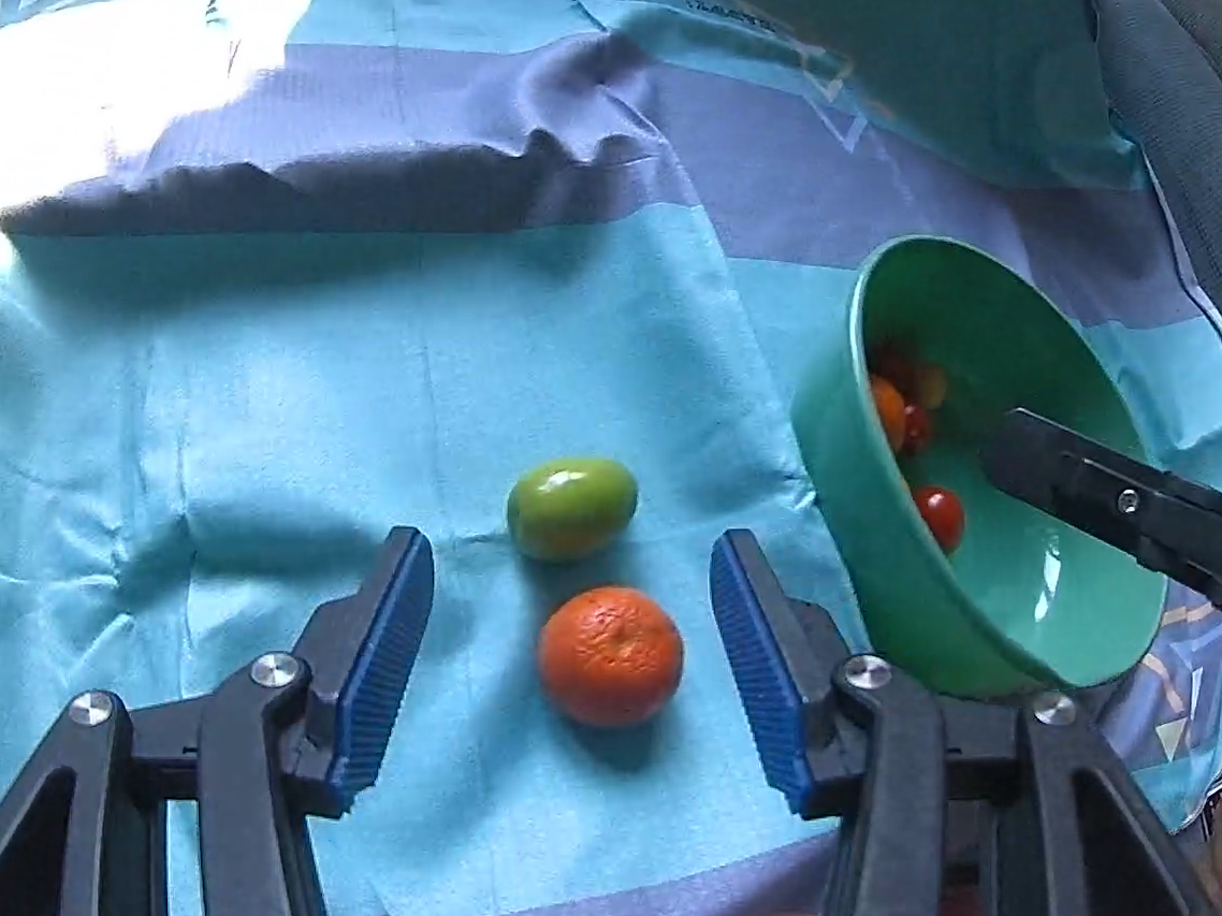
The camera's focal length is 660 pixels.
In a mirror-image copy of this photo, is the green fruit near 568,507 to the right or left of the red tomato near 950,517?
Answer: right
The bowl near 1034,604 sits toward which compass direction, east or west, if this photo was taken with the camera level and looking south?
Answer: west
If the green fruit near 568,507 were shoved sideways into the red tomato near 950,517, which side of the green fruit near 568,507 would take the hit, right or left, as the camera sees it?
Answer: right
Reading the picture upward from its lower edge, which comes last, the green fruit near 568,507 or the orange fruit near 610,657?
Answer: the green fruit
